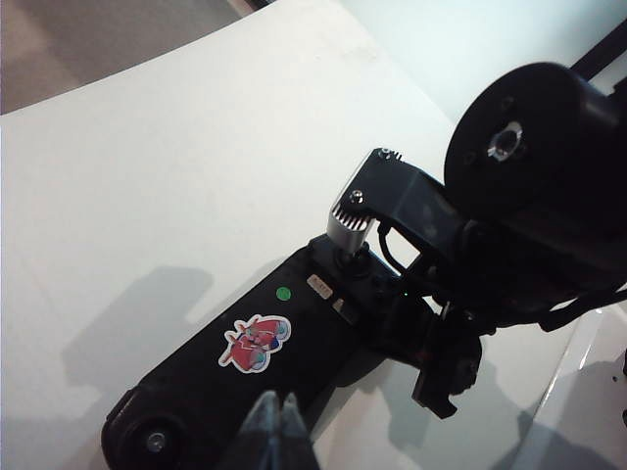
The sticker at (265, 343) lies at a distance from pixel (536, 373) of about 26 cm.
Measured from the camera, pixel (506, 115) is 18 cm away.
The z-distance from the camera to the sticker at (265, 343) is 28 cm.
